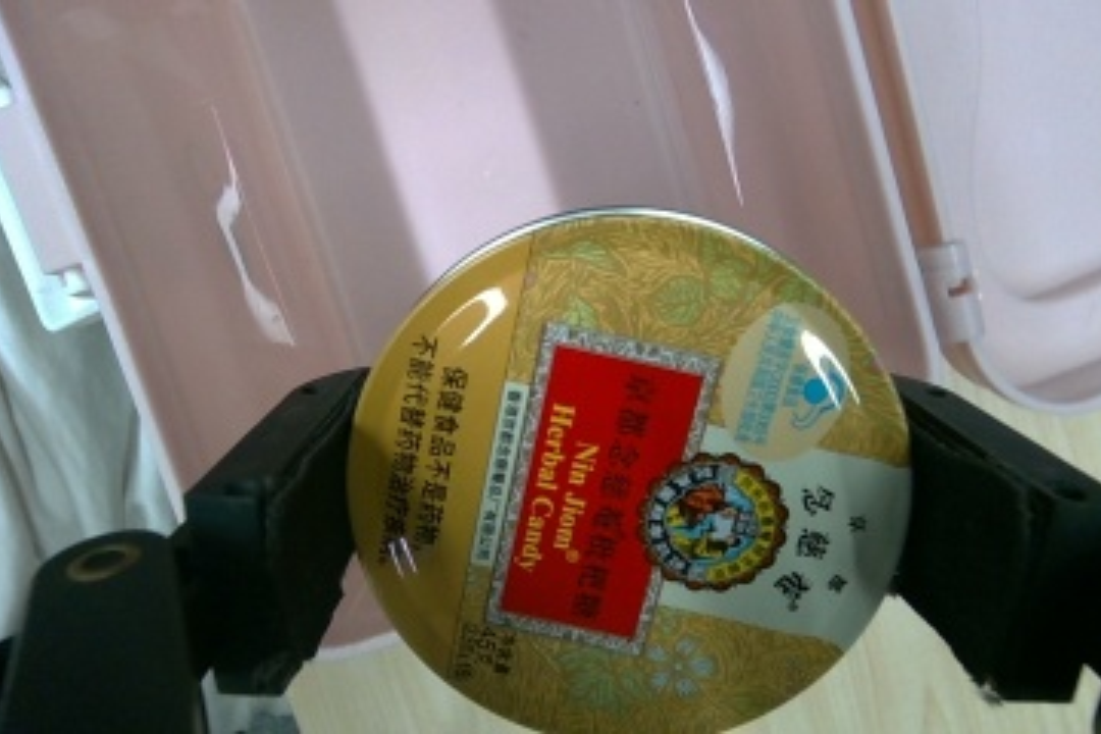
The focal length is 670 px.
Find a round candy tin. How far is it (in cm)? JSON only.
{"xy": [631, 438], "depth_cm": 7.0}
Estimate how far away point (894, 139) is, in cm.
13.8
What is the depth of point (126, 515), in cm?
30.4
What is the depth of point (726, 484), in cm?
7.1
